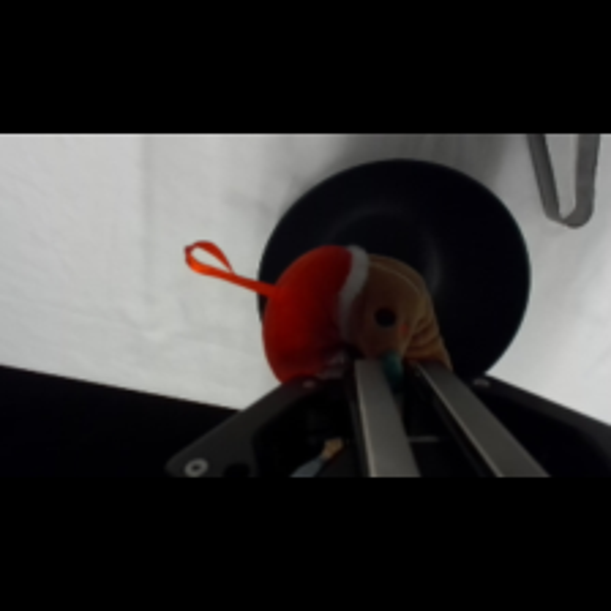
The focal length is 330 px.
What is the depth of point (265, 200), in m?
0.260
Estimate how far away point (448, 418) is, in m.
0.088
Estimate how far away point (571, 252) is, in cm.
25.1
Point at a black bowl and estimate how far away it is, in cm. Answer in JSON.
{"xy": [473, 255], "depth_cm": 23.4}
